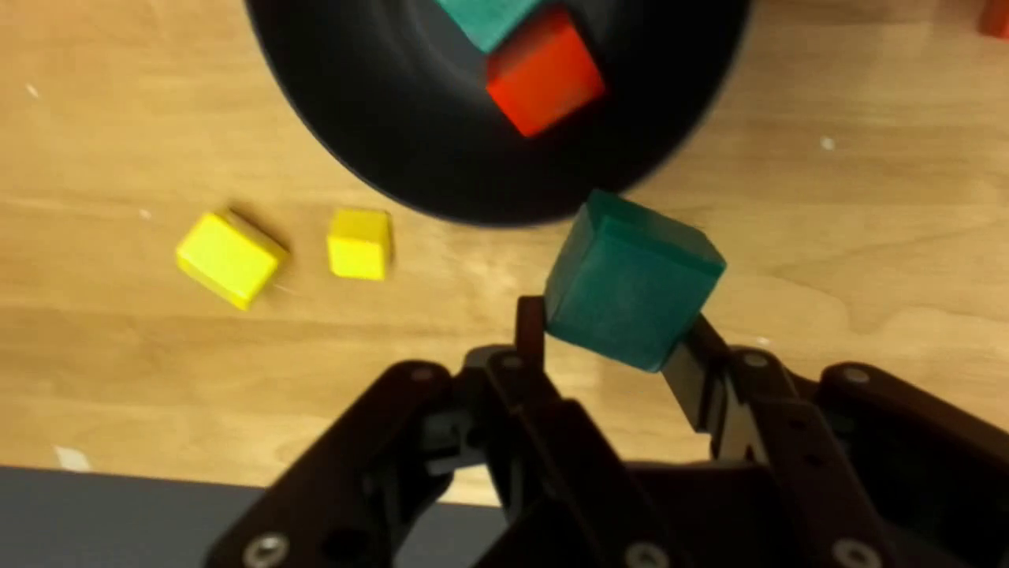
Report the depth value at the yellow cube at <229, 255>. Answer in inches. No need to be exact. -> It's roughly 12 inches from the lens.
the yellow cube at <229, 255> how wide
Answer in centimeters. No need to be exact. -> Close to 4 centimeters.
